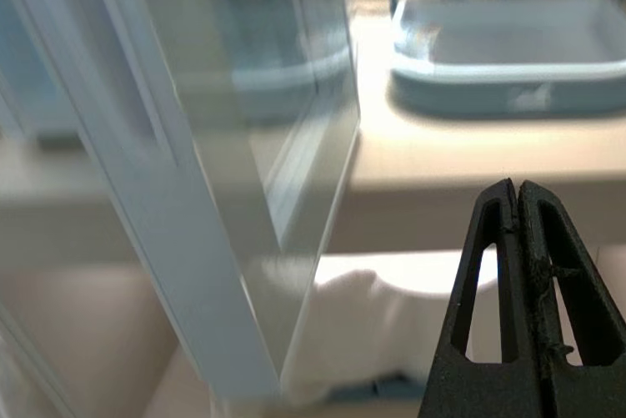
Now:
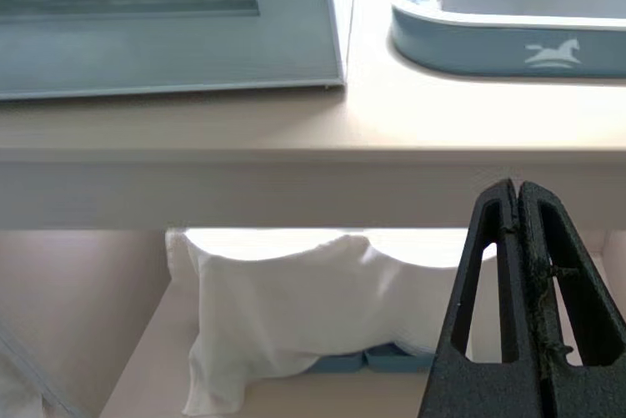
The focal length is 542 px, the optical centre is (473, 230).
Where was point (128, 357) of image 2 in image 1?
[151, 396]
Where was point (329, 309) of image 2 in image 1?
[341, 338]
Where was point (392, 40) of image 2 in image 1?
[392, 93]
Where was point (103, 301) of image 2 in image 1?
[131, 342]
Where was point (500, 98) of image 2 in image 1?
[488, 136]
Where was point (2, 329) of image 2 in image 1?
[45, 365]
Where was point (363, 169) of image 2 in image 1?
[372, 200]
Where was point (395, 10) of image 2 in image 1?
[395, 67]
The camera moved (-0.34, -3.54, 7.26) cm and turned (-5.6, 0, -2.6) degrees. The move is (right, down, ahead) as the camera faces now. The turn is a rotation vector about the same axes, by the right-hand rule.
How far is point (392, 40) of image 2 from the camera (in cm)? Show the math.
In image 1: (392, 93)
Lens distortion: small
Corrected for the turn = (392, 93) rotated by (5.6, 0, 2.6) degrees = (397, 31)
Parallax in y = 31 - 40 = -9 px, too small to triangulate
Depth by eye ~ 59.8 cm
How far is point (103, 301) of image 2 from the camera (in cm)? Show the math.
In image 1: (131, 342)
Lens distortion: small
Corrected for the turn = (131, 342) rotated by (5.6, 0, 2.6) degrees = (132, 272)
Parallax in x = 132 - 103 = 29 px
Pixels from centre = 132 - 473 = -341 px
Depth = (focal length * move right - pixels from centre * move ahead) / parallax = (542 * (-0.34) - (-341) * 7.26) / 29 = (-184.28 - (-2475.66)) / 29 = 2291.38 / 29 = 79.0 cm
